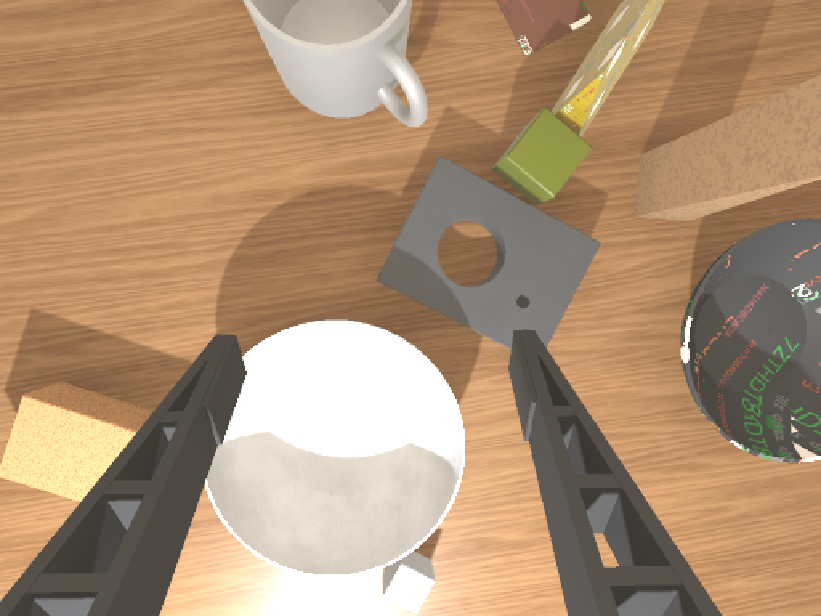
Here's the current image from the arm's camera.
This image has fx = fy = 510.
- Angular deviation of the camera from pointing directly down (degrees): 5
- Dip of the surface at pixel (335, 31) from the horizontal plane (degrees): 0
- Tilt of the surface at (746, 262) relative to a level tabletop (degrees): 47
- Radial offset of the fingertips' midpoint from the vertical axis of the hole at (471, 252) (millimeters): 72
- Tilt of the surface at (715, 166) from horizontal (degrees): 90
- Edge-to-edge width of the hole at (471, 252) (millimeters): 46
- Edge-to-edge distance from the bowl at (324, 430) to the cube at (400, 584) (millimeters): 25
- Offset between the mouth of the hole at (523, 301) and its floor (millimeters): 6
